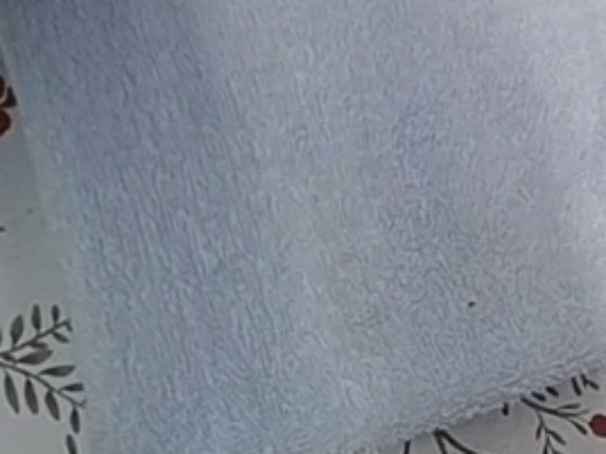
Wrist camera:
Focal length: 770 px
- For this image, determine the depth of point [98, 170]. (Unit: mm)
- ~161mm
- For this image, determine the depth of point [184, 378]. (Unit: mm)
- ~161mm
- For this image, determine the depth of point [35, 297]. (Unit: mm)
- ~158mm
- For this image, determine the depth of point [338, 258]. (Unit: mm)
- ~178mm
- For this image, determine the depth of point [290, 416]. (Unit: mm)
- ~168mm
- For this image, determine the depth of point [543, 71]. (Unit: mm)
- ~213mm
